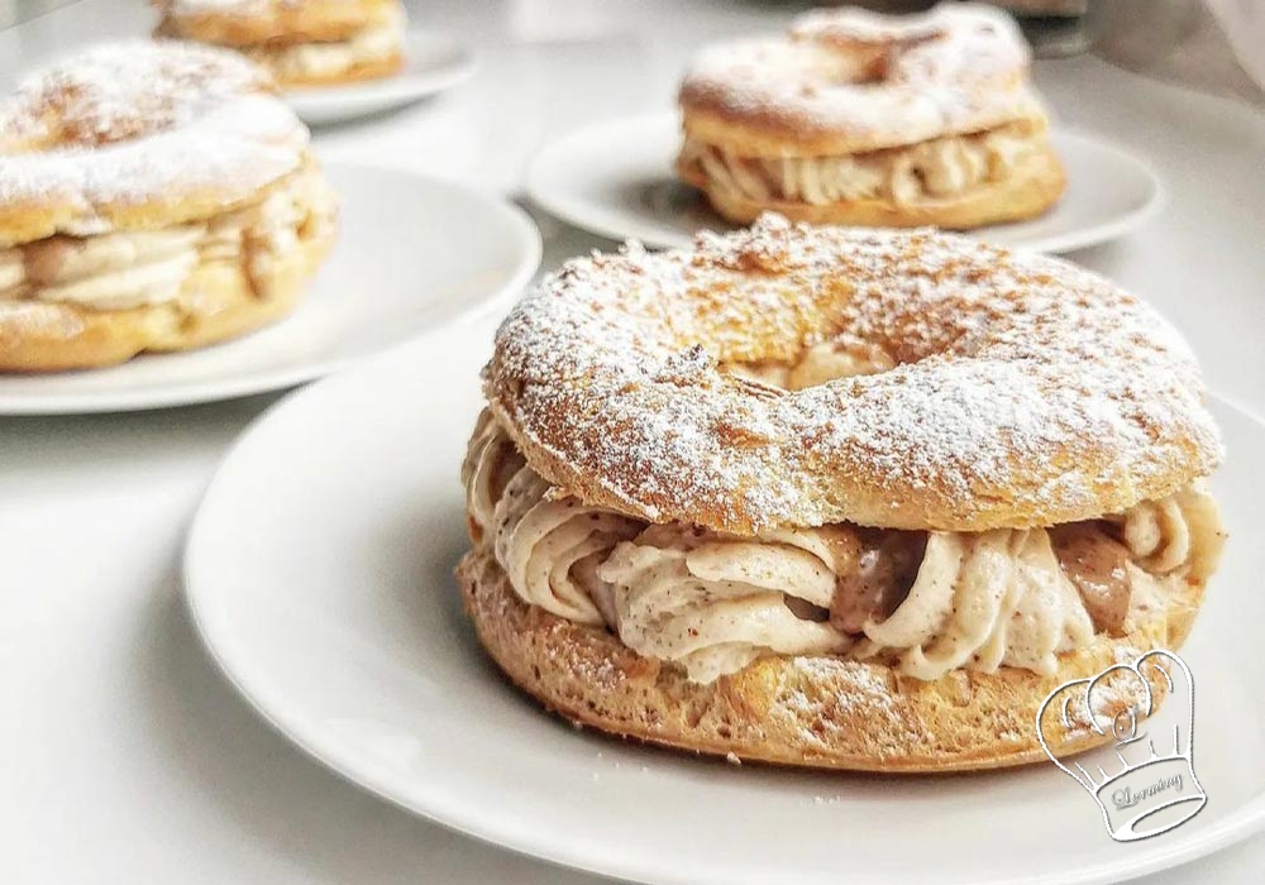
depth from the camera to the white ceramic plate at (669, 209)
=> Around 21.5 inches.
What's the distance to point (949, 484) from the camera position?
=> Around 11.6 inches.
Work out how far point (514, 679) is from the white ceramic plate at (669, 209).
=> Around 9.8 inches.
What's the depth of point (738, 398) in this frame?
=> Around 12.2 inches.
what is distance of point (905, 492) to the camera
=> Around 11.6 inches.
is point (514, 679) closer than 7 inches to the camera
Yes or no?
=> No.
